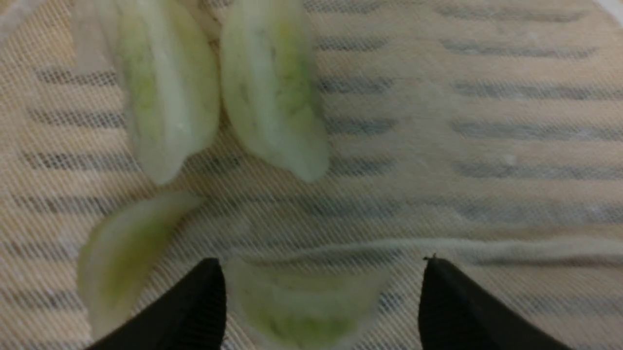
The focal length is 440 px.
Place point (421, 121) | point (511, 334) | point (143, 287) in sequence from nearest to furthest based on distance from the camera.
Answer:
point (511, 334), point (143, 287), point (421, 121)

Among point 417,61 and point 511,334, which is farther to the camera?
point 417,61

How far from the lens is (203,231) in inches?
5.14

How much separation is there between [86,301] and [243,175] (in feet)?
0.183

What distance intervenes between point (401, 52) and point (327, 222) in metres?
0.064

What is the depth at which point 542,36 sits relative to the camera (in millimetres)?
156

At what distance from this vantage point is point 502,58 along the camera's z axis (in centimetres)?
15.3

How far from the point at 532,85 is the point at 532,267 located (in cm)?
6.2

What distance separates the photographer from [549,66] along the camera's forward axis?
15.4 centimetres

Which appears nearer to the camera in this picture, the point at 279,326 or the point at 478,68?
the point at 279,326

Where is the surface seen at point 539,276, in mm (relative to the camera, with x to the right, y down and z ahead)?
(70, 30, 137)

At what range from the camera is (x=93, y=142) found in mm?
131

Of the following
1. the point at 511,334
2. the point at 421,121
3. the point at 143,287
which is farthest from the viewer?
the point at 421,121

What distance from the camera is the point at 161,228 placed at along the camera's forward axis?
12.7 cm

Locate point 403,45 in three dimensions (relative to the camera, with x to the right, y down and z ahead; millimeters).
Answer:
(31, -46, 151)

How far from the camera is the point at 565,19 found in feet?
0.521

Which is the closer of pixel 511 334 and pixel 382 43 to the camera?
pixel 511 334

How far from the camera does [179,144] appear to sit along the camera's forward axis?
12.5 centimetres

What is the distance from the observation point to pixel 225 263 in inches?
5.05

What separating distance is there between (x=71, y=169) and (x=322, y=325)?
86 mm

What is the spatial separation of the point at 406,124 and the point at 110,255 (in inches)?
3.87

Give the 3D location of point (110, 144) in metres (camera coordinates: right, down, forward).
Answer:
(-0.060, -0.011, 0.131)

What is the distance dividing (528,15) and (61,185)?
16.3 centimetres
